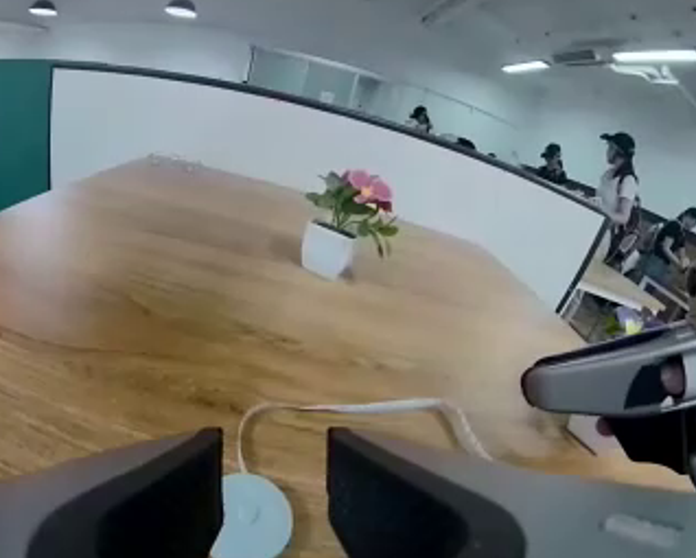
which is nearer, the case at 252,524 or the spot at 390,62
The case at 252,524.
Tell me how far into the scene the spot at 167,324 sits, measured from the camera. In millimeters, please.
255 millimeters.
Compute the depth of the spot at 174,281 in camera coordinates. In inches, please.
12.3 inches.
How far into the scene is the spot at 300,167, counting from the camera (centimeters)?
83.2 centimeters.
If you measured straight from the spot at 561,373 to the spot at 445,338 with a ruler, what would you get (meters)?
0.245 meters.
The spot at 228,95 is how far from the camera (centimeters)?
71.5 centimeters.
